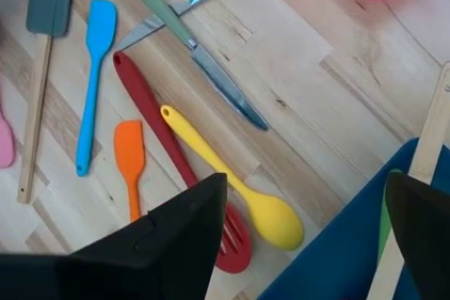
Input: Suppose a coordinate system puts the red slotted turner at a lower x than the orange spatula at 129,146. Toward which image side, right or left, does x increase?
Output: left
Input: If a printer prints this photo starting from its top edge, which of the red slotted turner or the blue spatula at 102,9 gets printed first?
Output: the blue spatula
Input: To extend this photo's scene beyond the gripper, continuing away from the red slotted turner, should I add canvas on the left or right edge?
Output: right
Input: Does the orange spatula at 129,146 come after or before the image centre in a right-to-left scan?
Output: after
